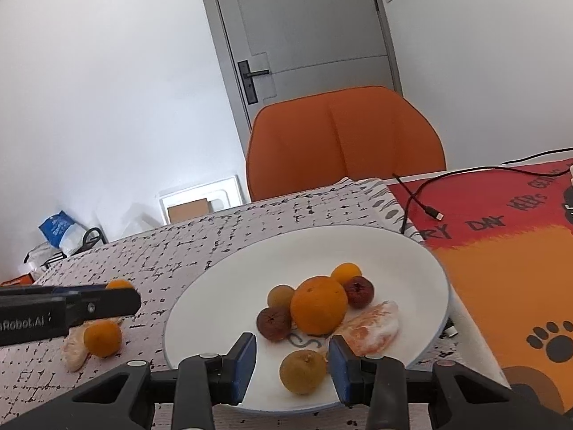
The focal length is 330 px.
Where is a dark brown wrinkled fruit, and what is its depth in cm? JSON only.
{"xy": [272, 320], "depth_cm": 23.4}
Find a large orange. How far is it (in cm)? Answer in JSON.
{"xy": [319, 302], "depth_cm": 22.3}
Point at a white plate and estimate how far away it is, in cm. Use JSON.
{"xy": [220, 306], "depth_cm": 27.5}
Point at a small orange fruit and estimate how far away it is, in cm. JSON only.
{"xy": [102, 336], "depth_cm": 26.5}
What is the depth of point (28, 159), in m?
1.590
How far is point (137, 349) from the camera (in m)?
0.278
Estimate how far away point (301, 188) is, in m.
0.756
